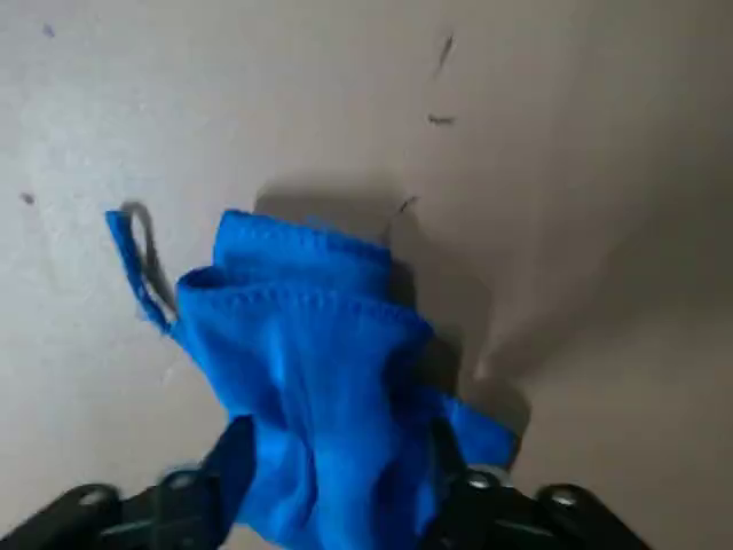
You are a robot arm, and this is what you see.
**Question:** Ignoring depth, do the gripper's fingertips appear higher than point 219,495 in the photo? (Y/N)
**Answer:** Y

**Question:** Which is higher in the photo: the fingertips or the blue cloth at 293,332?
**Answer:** the blue cloth at 293,332

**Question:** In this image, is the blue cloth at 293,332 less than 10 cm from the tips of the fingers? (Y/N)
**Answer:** Y

